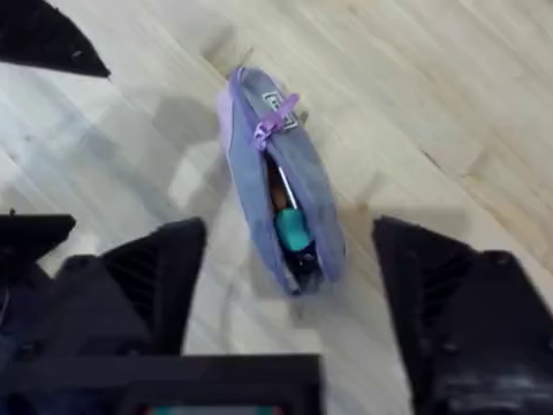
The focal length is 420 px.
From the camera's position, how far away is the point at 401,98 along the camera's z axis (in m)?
0.433

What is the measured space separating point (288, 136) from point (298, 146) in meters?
0.013

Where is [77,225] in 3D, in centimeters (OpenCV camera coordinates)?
(-21.4, 1.9, 46.0)

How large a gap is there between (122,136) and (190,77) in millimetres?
97

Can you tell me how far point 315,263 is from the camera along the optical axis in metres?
0.399

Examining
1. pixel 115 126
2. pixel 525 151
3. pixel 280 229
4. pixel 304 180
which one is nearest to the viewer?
pixel 304 180

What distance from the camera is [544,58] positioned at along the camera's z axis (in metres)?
0.422

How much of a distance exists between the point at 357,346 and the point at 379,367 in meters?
0.030

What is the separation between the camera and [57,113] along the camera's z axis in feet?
1.519

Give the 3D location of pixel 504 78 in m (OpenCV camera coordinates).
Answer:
(0.233, -0.132, 0.425)

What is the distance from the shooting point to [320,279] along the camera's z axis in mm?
413

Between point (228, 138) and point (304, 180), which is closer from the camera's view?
point (304, 180)

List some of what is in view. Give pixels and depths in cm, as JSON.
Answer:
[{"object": "bag", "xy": [259, 173], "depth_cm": 35.2}]

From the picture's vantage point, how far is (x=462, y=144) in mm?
427

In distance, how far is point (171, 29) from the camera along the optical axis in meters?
0.454

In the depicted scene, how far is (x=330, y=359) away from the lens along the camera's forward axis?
43.5 cm

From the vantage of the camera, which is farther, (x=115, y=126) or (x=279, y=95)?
(x=115, y=126)

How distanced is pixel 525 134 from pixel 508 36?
10.3cm
